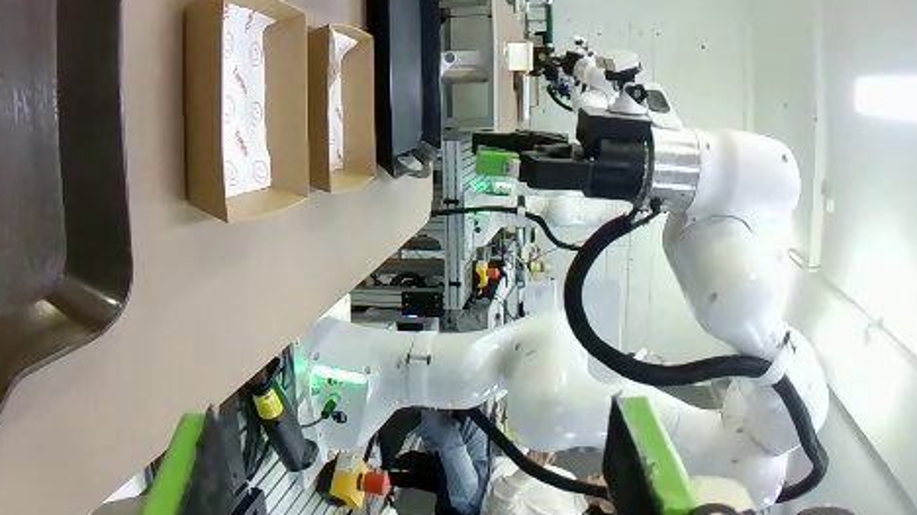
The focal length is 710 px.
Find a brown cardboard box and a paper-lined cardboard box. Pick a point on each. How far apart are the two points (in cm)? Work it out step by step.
Brown cardboard box: pixel (202, 26), depth ≈ 40.9 cm
Paper-lined cardboard box: pixel (355, 100), depth ≈ 71.6 cm
Offset across the image ≈ 6.9 cm
Depth offset = 71.6 − 40.9 = 30.7 cm
Straight-line distance = √(offset across the image² + depth offset²) = √(6.9² + 30.7²) = 31.5 cm
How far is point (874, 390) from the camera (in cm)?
276.6
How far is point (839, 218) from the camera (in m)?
3.34
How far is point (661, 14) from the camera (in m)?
4.67
